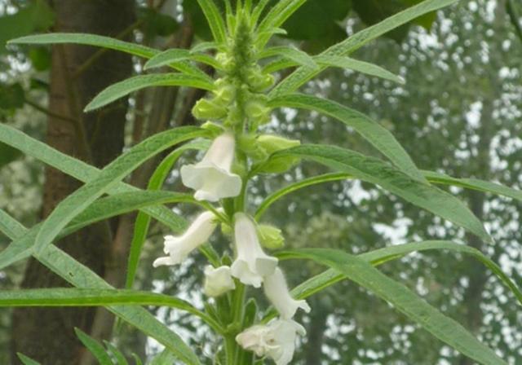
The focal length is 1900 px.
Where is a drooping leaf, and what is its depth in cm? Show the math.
Location: (392, 182)
Edge pixels: (275, 153), (490, 238)
Apparent size = √((490 − 275)² + (238 − 153)²) = 231 px
Real size ≈ 7.9 cm
Depth = focal length × real size ÷ apparent size = 1900 × 7.9 ÷ 231 = 65.0 cm
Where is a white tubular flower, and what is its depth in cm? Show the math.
Location: (249, 253)
Edge pixels: (240, 213), (258, 287)
Apparent size = √((258 − 240)² + (287 − 213)²) = 76 px
Real size ≈ 2.8 cm
Depth = focal length × real size ÷ apparent size = 1900 × 2.8 ÷ 76 = 70.0 cm
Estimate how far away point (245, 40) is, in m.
0.70
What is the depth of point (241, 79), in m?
0.71
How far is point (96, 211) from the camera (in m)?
0.67
